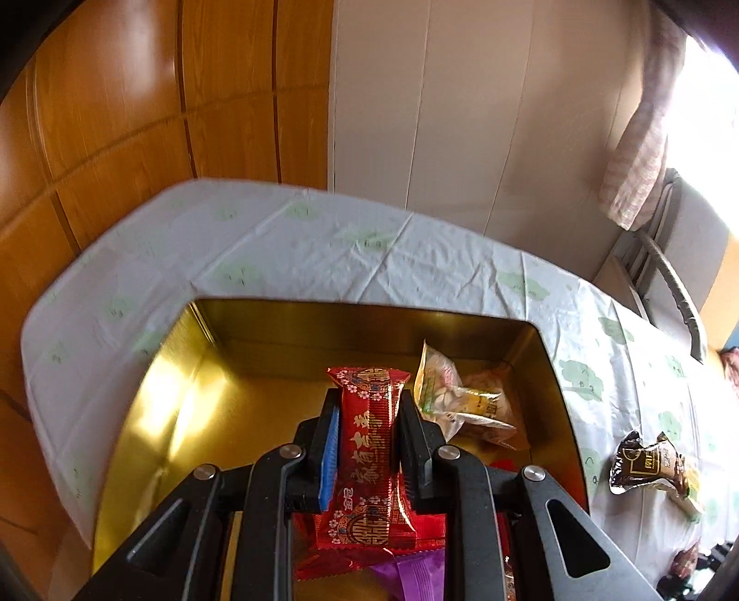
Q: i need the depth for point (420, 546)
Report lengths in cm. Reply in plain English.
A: The estimated depth of point (420, 546) from the camera is 11 centimeters.
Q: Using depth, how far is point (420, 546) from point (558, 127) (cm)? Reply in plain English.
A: From point (420, 546) to point (558, 127) it is 126 centimeters.
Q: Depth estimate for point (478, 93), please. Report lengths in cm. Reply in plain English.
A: The distance from the camera to point (478, 93) is 76 centimeters.
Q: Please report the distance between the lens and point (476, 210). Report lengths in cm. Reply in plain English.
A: From the viewpoint of this photo, point (476, 210) is 113 centimeters away.
